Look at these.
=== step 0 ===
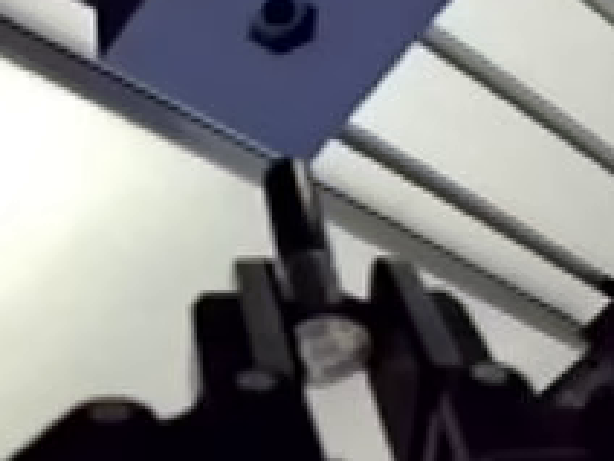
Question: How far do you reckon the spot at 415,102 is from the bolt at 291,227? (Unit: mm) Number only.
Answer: 235

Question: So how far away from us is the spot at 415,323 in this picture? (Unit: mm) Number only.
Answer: 158

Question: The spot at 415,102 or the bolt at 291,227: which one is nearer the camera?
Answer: bolt at 291,227

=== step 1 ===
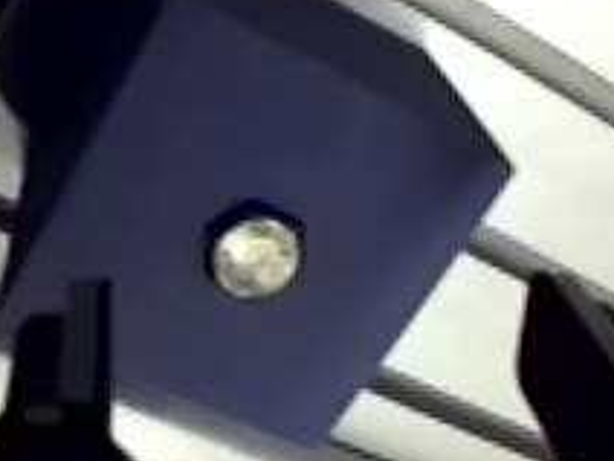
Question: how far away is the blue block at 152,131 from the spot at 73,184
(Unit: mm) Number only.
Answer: 17

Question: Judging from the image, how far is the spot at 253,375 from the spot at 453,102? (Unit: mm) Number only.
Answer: 69

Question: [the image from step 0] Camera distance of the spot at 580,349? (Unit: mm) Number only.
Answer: 513

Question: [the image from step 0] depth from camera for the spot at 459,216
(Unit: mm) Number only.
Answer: 461

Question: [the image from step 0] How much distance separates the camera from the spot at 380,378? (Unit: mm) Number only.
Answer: 170

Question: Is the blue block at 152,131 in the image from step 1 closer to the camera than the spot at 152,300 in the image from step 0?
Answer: Yes.

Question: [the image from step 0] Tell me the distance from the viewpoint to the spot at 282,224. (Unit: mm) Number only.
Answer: 195

